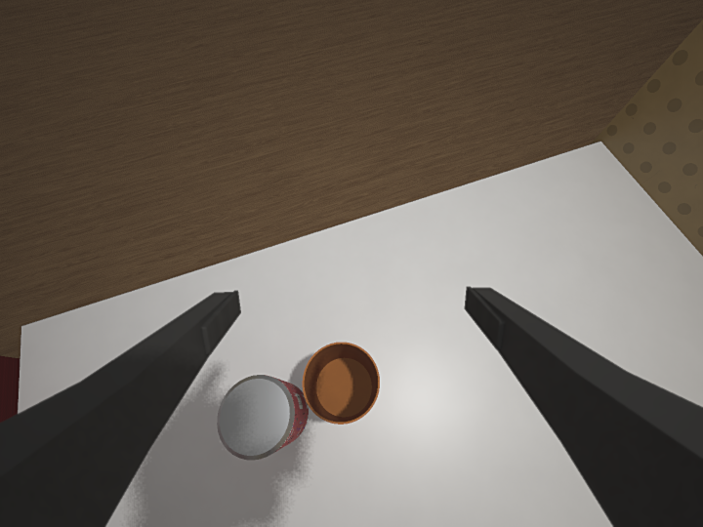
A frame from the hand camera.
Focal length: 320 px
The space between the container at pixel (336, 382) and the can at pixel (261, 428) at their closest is 1.1 centimeters.
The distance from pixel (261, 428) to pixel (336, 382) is 13.4 centimeters.
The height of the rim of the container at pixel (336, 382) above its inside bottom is 10.0 centimeters.
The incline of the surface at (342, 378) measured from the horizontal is 0 deg.
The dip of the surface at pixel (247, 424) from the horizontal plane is 0 deg.
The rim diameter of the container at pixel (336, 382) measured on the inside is 7.4 centimeters.
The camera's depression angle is 66 deg.
